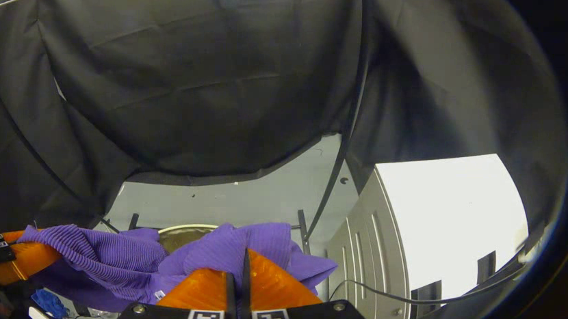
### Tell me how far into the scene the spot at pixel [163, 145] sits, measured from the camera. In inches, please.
36.3 inches

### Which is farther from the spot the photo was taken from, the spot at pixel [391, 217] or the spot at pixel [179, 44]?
the spot at pixel [179, 44]

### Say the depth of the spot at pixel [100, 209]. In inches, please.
31.4 inches

